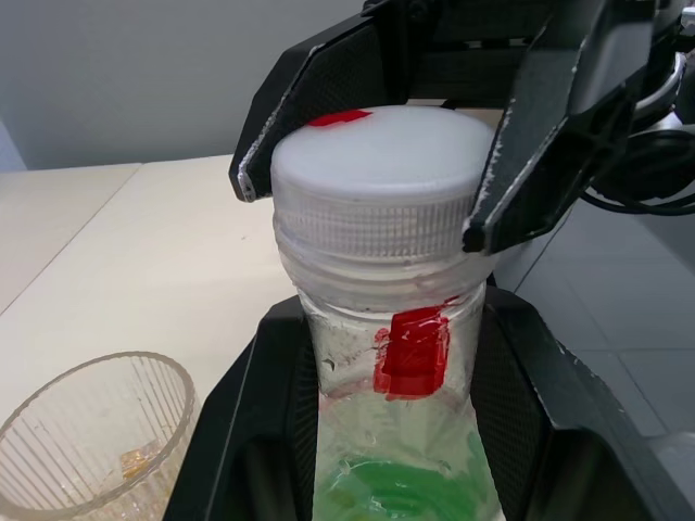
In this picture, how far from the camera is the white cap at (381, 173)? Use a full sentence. The white cap at (381, 173) has a depth from the camera of 5.9cm.
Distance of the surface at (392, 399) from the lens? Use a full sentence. Along the camera's viewing axis, the surface at (392, 399) is 7.4cm out.
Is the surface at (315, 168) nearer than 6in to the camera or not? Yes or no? yes
